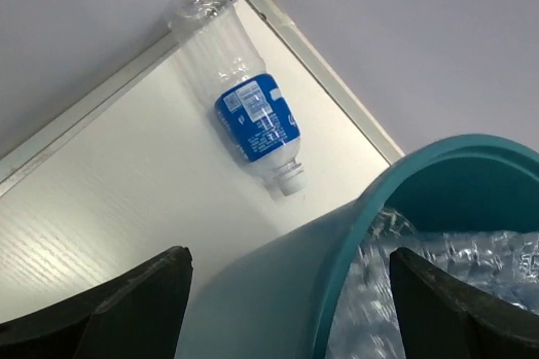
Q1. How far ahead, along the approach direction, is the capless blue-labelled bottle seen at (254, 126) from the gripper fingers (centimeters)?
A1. 21.4 cm

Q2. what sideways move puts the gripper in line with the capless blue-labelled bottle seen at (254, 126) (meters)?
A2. left: 0.042 m

